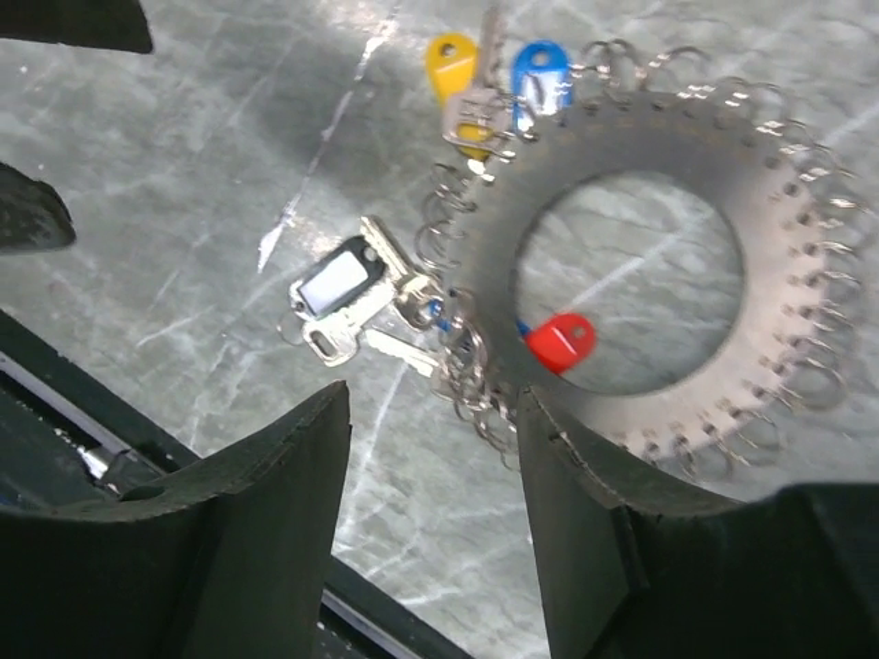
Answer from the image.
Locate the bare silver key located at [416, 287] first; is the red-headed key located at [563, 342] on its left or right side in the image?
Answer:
right
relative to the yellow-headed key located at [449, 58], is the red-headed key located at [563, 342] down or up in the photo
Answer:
down
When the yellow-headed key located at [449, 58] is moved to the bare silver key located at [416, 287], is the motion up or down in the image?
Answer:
down
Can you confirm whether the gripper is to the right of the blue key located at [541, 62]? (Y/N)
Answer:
N
